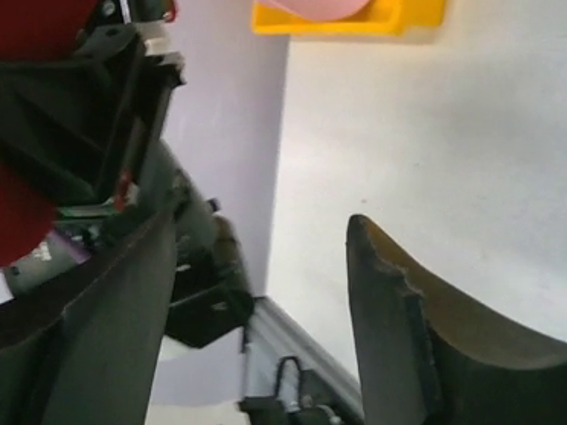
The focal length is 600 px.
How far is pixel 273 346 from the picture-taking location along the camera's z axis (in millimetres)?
930

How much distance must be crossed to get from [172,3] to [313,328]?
56.1 centimetres

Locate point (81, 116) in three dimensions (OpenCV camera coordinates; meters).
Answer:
(-0.089, -0.043, 0.261)

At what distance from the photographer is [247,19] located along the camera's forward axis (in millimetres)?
896

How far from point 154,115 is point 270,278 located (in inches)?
26.58

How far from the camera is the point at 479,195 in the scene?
52.5cm

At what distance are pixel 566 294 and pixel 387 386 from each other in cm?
39.7

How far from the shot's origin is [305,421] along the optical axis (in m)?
0.71

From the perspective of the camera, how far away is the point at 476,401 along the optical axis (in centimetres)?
5.5

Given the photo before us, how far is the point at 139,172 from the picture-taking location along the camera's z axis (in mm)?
278

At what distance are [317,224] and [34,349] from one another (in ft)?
2.42

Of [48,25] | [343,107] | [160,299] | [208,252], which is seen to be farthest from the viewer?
[343,107]

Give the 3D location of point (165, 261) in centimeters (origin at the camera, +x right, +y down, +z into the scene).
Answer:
(-2.7, 1.1, 14.0)

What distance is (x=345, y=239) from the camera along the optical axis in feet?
2.43

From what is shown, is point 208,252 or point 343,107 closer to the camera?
point 208,252

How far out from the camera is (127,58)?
0.28 meters

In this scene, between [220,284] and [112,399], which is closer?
[112,399]

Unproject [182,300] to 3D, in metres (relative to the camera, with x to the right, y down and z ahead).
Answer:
(-0.064, 0.055, 0.381)

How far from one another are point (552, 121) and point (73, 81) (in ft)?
1.16

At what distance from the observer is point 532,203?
47.2cm

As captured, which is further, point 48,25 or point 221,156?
point 221,156

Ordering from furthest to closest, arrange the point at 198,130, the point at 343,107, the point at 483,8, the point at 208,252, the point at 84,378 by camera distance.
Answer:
the point at 198,130 > the point at 343,107 > the point at 483,8 > the point at 208,252 > the point at 84,378
